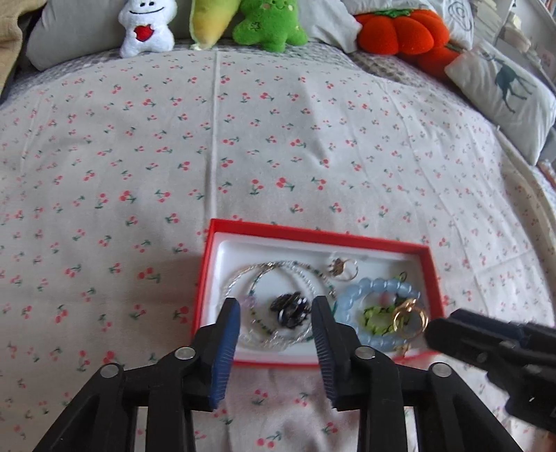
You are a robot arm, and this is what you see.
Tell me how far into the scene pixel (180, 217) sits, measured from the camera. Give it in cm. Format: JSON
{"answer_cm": 22.4}
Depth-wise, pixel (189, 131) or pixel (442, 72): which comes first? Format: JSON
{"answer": "pixel (189, 131)"}
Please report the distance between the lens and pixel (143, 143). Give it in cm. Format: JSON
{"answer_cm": 26.4}
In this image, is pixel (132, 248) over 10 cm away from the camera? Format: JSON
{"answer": true}
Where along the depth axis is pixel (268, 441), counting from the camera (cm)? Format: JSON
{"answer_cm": 14.2}
